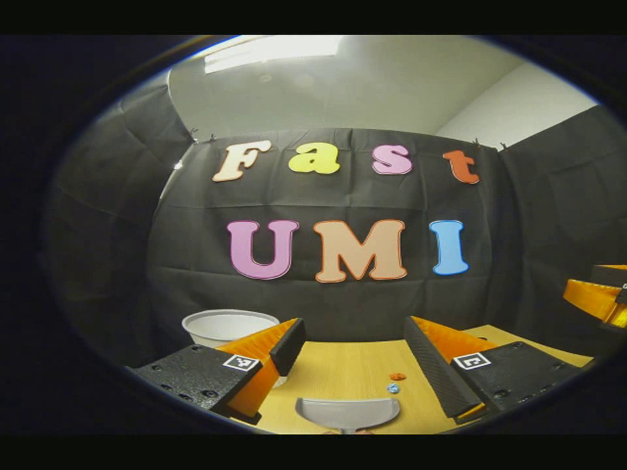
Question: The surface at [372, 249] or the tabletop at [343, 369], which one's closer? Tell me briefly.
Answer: Closer: the tabletop at [343, 369]

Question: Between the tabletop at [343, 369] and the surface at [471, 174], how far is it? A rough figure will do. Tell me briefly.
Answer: I'd say 1331 millimetres.

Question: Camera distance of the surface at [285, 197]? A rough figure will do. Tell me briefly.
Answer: The surface at [285, 197] sits about 966 millimetres away.

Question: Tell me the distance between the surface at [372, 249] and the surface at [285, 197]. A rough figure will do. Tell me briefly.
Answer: Approximately 490 millimetres.

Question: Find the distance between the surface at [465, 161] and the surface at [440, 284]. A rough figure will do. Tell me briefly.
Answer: Just about 881 millimetres.

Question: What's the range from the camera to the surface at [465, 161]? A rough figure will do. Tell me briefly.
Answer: Somewhere near 949 millimetres.

